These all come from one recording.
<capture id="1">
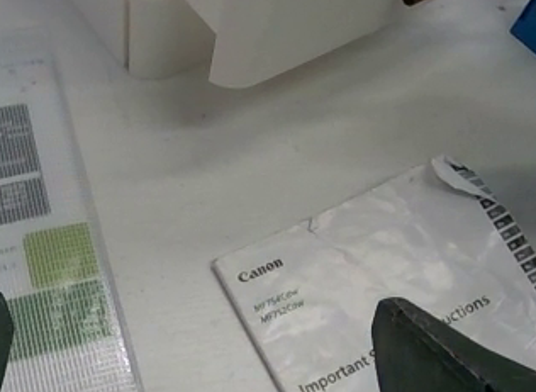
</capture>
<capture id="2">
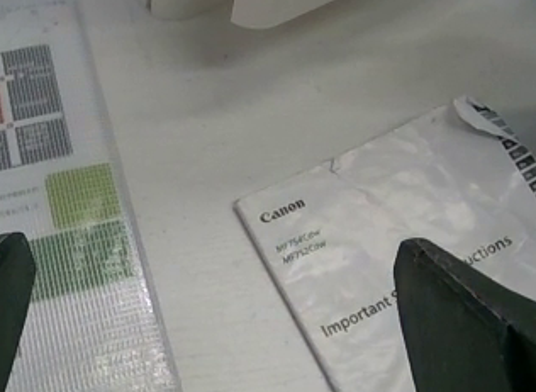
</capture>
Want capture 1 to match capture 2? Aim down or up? down
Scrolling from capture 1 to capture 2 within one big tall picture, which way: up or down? down
